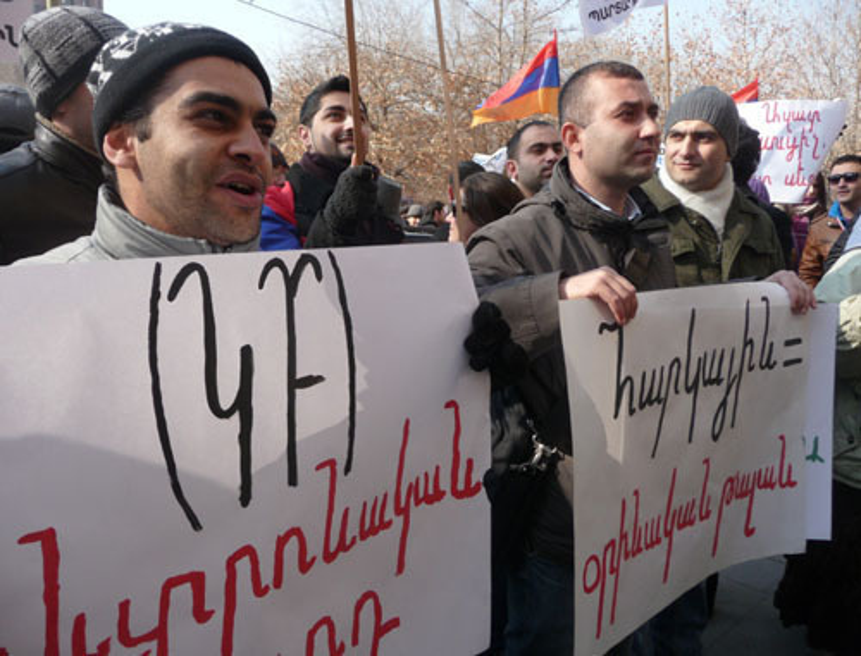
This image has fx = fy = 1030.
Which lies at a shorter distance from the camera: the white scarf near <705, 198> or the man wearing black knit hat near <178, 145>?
the man wearing black knit hat

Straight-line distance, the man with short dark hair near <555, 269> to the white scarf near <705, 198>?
2.8 ft

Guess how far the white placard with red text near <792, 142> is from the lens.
14.4 ft

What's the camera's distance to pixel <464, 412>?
4.6 ft

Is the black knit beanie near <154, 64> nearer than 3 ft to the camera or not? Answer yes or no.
no

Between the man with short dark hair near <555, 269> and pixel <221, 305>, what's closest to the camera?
pixel <221, 305>

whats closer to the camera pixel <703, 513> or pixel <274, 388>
pixel <274, 388>

